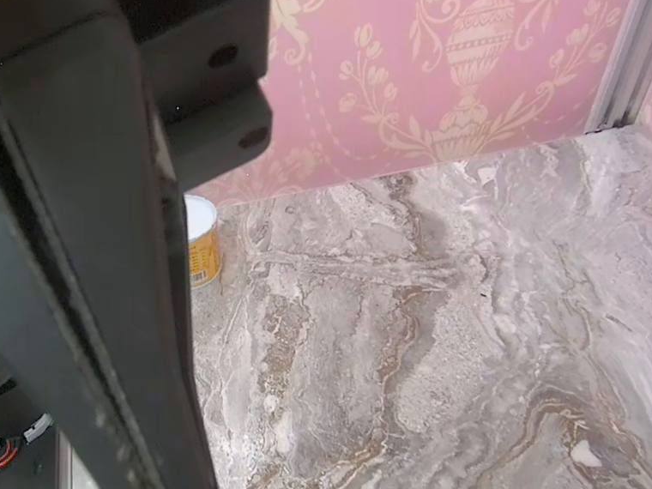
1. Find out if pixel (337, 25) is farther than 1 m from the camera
no
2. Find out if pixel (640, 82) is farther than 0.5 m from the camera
yes
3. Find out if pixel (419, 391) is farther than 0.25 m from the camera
yes
